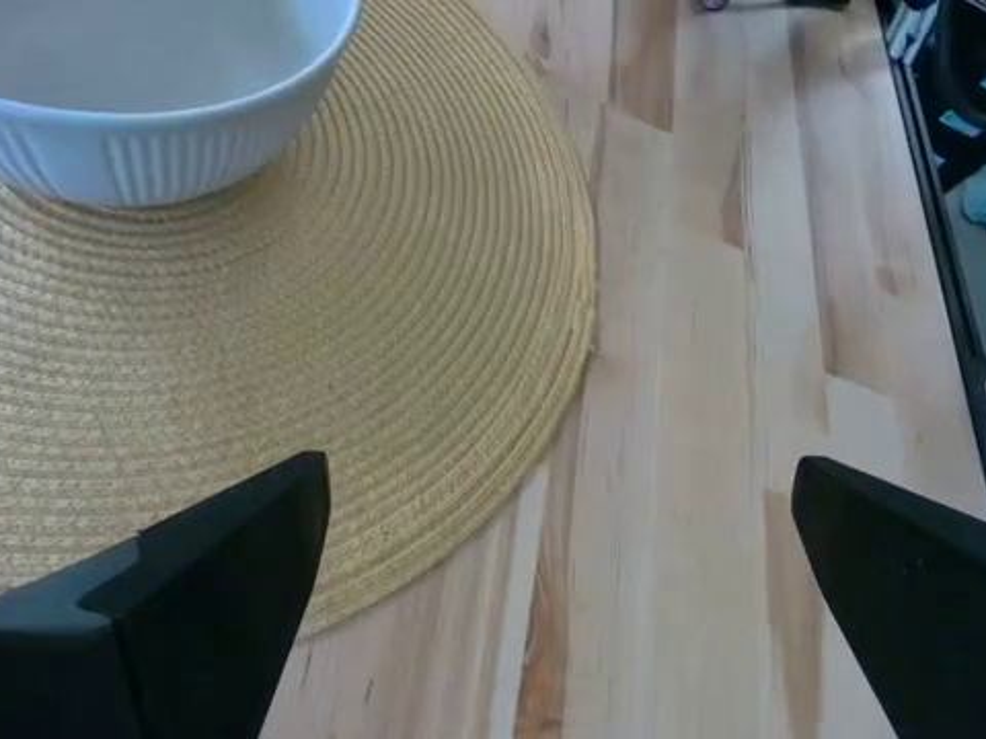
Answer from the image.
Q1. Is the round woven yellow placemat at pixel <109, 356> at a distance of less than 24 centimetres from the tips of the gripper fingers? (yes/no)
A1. yes

